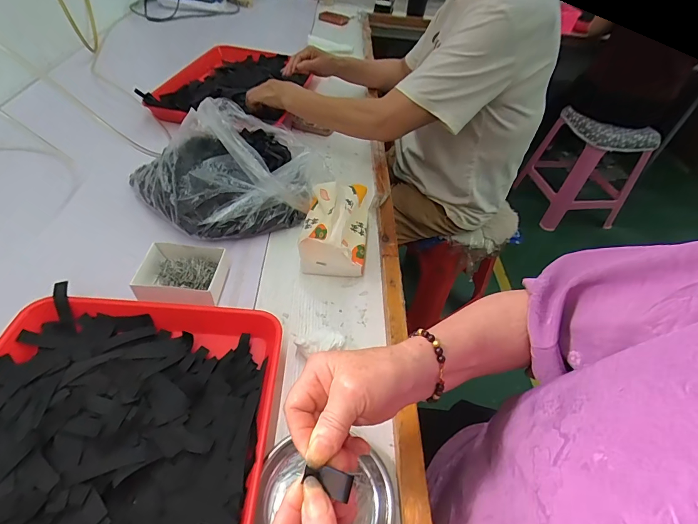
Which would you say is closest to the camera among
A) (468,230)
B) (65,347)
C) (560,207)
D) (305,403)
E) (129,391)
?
(305,403)

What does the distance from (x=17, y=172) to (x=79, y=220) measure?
177mm

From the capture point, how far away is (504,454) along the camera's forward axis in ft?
1.065

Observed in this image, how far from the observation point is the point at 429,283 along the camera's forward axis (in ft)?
3.397

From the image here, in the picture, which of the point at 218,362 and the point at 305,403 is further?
the point at 218,362

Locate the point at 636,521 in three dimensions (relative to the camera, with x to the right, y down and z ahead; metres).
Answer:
(0.149, 0.135, 0.192)

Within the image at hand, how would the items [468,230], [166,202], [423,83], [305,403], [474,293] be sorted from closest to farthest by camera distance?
1. [305,403]
2. [166,202]
3. [423,83]
4. [468,230]
5. [474,293]

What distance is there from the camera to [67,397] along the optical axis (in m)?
0.373

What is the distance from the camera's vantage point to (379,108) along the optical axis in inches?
24.79

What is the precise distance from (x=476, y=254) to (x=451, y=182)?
0.748ft

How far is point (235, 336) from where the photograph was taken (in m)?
0.460

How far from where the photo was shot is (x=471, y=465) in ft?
1.208

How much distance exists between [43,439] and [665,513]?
46.2 cm

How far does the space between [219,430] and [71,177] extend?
513 mm

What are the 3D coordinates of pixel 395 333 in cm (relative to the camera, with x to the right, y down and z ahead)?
(5.8, 8.8, 45.6)

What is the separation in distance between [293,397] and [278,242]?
1.133 ft

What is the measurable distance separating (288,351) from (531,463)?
0.933 feet

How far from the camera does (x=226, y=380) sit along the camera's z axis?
40.9cm

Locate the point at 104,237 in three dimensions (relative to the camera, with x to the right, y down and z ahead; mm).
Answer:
(-365, -36, 552)

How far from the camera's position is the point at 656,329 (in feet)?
0.879

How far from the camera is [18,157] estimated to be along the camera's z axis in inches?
25.14

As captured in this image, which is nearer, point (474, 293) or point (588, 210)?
point (474, 293)

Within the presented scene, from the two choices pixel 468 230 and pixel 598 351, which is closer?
pixel 598 351
